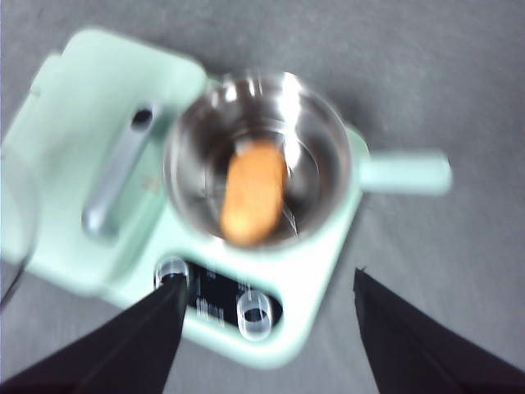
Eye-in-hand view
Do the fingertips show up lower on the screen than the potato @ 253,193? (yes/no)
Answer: yes
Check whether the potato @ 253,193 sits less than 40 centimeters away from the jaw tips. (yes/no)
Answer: yes
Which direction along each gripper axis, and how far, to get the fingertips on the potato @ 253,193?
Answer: left: 1.3 centimeters, down: 3.2 centimeters, forward: 17.0 centimeters
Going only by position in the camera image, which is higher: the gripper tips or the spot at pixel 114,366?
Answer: the gripper tips
